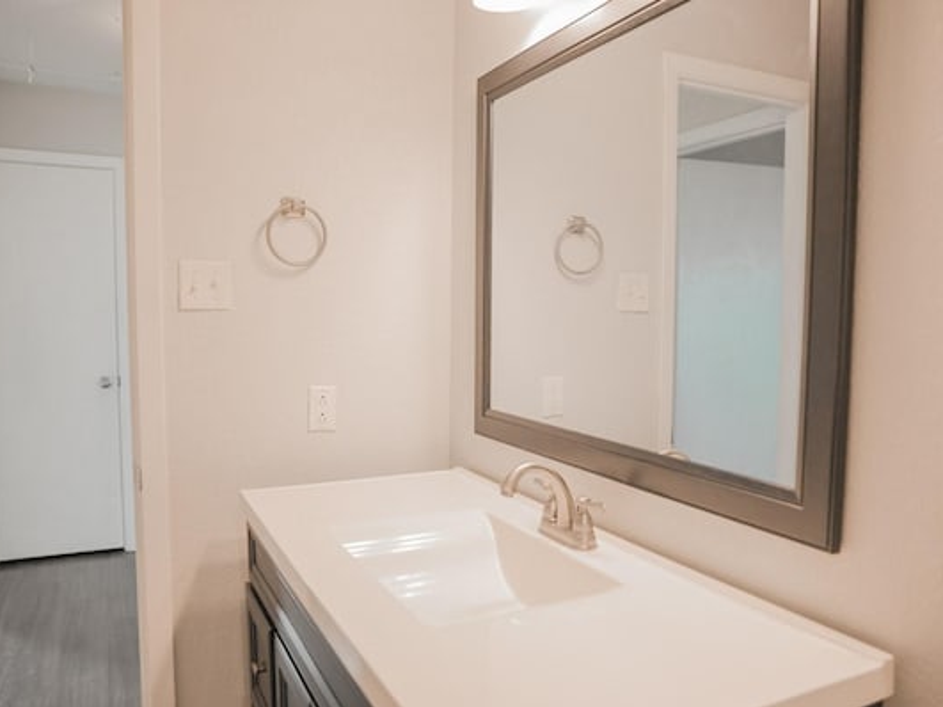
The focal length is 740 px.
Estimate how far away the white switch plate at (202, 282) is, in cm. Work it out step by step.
Opposite edges: (177, 284), (232, 284)
Real span ~ 12.4 cm
Apparent span = 232 - 177 = 55 px
Distance = focal length * real span / apparent span = 740 * 12.4 / 55 = 166.8 cm
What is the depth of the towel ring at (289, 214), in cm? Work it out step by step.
Opposite edges: (294, 196), (294, 269)
Real span ~ 17.2 cm
Apparent span = 269 - 196 = 73 px
Distance = focal length * real span / apparent span = 740 * 17.2 / 73 = 174.4 cm
